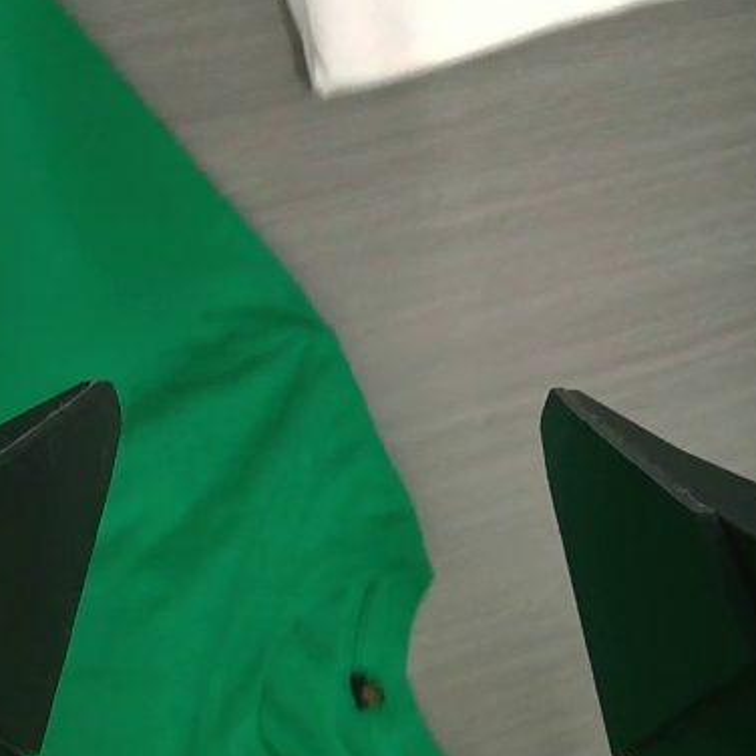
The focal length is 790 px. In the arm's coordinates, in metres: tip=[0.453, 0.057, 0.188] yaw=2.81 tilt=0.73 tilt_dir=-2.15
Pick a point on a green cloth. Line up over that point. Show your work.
Green cloth: at (35, 244)
Spot straight below the gripper: (235, 281)
Error right in the image ≈ -0.075 m
Error up in the image ≈ 0.015 m
Image right, in the arm's axes = (cos(yaw), sin(yaw)) = (cos(2.81), sin(2.81)) = (-0.946, 0.326)
Image up, in the arm's axes = (-sin(yaw), cos(yaw)) = (-0.326, -0.946)
Move = error right × image right + error up × image up = -0.075 × (-0.946, 0.326) + 0.015 × (-0.326, -0.946) = (0.066, -0.039) m
Goal = tip + move = (0.453, 0.057) + (0.066, -0.039) = (0.519, 0.018) m
Length of the move = √(0.066² + (-0.039)²) = 0.077 m
Lined up to begin with (within 0.02 m)? 0.077 ≥ 0.02, so no
